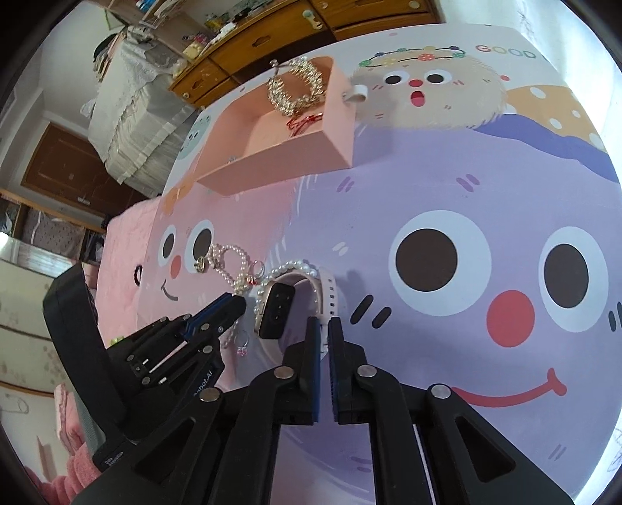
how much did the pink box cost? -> Can't tell from the photo.
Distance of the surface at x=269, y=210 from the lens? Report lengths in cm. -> ~21.9 centimeters
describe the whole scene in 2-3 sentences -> A black two-jaw gripper is over a surface printed with big cartoon faces, mostly purple and pink, with a pearl-like beaded strand and a light-banded wearable in front of it. Further back sits an open pink box holding a beaded piece and something red. The background looks like a room with wooden drawers, a brown door and a pale covered piece of furniture.
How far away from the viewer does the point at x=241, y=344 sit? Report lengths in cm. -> ~19.9 centimeters
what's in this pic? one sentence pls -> A black gripper reaches toward beaded jewelry and a smartwatch-like band on a cartoon-printed surface, with an open pink box of jewelry nearby.
